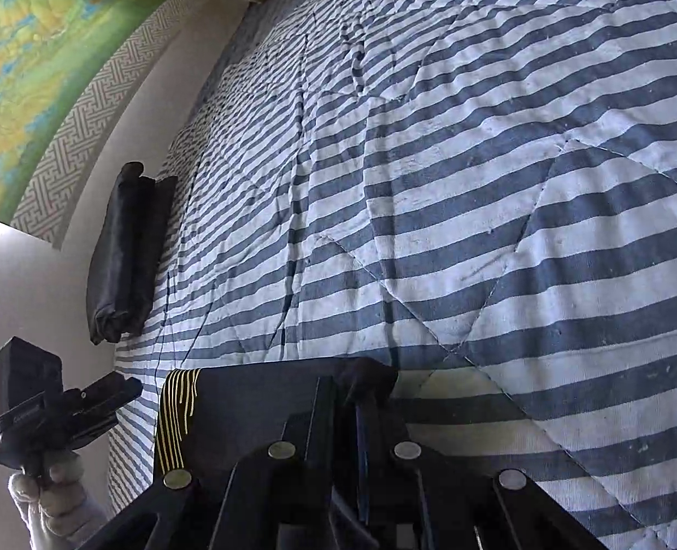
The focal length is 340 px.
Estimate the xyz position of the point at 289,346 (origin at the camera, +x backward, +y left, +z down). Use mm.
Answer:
(-183, 27, 40)

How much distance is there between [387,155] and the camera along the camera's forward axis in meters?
0.169

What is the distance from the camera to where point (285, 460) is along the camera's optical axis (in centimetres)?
7.0

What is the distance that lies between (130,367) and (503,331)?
59.6 cm

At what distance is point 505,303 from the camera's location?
10.4cm

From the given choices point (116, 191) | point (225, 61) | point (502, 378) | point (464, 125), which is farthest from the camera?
point (225, 61)

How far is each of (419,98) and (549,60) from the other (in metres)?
0.077

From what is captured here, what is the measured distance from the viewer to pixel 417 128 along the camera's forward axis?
6.28 inches

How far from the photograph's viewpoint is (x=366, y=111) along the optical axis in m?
0.195

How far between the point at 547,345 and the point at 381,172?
0.117 metres

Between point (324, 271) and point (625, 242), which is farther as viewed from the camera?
point (324, 271)

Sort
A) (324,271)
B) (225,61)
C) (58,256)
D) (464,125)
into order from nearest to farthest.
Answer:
1. (464,125)
2. (324,271)
3. (58,256)
4. (225,61)

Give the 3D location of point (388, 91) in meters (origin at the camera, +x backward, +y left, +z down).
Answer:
(-0.187, -0.031, -0.116)

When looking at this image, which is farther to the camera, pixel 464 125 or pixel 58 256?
pixel 58 256

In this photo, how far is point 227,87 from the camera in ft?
1.852

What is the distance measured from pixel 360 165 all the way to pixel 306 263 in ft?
0.210

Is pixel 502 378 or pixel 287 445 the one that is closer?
pixel 287 445

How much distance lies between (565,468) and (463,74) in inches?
7.10

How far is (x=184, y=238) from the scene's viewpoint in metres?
0.402

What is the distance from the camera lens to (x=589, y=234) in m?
0.087

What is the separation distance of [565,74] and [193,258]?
37.1cm

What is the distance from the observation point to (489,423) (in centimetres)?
9.5

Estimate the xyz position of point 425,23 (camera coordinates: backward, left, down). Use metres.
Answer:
(-0.182, -0.060, -0.179)
